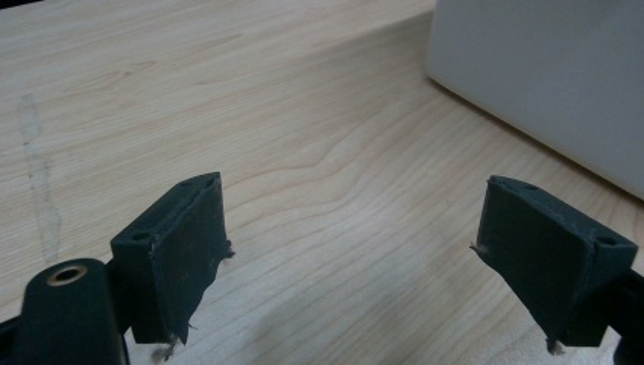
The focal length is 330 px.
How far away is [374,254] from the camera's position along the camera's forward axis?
5.32 inches

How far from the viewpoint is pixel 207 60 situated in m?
0.25

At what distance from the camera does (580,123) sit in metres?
0.15

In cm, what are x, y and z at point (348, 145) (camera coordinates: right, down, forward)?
(1.4, -2.0, 18.0)

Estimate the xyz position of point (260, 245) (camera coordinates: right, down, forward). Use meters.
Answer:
(-0.026, 0.027, 0.140)

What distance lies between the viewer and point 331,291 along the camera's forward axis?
12.5cm

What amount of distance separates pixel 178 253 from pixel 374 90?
0.17 m

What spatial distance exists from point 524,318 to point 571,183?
7.9 centimetres

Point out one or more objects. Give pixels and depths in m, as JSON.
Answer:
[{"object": "box wall", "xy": [549, 78], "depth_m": 0.152}]

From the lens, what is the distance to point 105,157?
0.585 ft

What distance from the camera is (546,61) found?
5.89 inches

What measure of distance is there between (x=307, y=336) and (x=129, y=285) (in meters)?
0.07

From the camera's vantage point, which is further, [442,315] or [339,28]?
[339,28]

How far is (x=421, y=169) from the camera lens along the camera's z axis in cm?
16.6

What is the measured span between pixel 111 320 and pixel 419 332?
3.80 inches

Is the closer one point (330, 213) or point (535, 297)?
point (535, 297)

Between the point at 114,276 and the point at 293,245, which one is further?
the point at 293,245

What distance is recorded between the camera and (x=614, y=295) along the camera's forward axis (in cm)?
6.7
